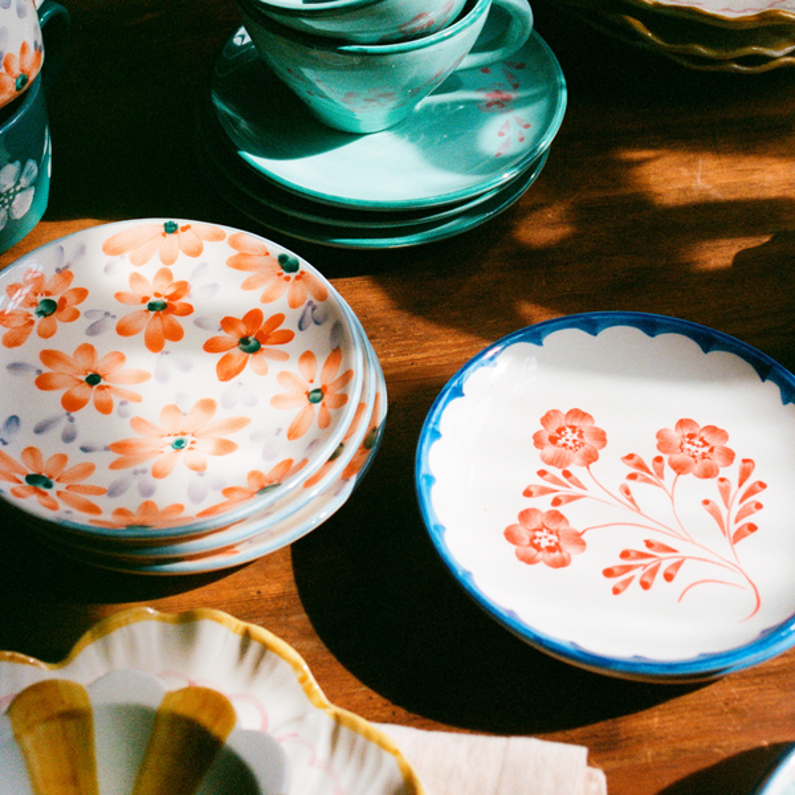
Where along the depth axis is the teal saucer located at (x=404, y=154), counting from the camera, in inches?
18.8 in

Find the distance between the spot at pixel (x=259, y=85) and the camera. (in inches)
19.8 in

what's the real distance the spot at pixel (x=138, y=508) to the teal saucer located at (x=404, y=154)
(in inches)
8.0 in

How far from the camera would you say the spot at pixel (x=301, y=388) is, in inches?
15.8 in

Given the spot at pixel (x=664, y=231) and the spot at pixel (x=138, y=508), return the one farther from the camera.
the spot at pixel (x=664, y=231)

Distance, the spot at pixel (x=664, y=231) to the spot at pixel (x=259, y=85), in inches?
7.9 in

